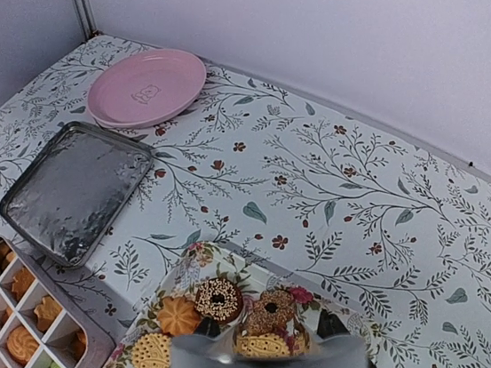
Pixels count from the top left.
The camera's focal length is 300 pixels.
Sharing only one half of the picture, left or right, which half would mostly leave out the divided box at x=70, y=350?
Right.
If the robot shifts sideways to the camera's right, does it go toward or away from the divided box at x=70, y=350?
Away from.
